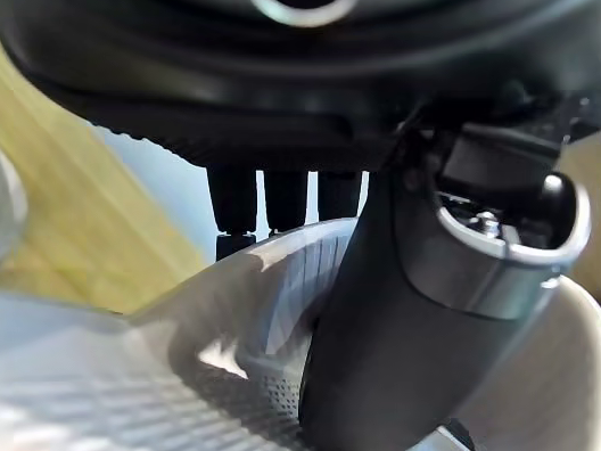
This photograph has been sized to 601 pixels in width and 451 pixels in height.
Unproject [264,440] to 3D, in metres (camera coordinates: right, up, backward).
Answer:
(-0.008, -0.051, -0.082)

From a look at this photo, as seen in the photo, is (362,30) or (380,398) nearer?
(362,30)

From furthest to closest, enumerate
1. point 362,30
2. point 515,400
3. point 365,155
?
point 515,400 > point 365,155 > point 362,30

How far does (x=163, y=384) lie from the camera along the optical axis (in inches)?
3.00

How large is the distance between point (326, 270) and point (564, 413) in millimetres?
71

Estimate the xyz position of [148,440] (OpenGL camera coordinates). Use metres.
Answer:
(-0.027, -0.038, -0.063)

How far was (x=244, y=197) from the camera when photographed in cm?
13.5

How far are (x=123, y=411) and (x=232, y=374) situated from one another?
0.036 m

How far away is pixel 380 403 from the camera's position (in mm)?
69

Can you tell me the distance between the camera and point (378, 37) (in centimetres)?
4.3

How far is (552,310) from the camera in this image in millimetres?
87

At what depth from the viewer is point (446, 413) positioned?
6.7 centimetres

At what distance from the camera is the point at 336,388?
0.235 ft

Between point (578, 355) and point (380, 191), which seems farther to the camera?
point (578, 355)

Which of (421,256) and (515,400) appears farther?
(515,400)

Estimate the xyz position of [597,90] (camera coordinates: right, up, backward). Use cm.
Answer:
(4.2, 1.9, -4.7)

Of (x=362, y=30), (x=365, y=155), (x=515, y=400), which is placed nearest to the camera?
(x=362, y=30)

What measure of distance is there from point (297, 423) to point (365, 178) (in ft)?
0.301

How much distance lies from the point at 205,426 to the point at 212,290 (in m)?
0.034

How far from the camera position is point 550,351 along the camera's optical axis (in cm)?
8.5

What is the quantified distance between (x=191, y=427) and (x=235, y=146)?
0.191ft

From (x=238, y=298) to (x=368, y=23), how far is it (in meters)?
0.079

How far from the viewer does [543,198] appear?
0.172 feet
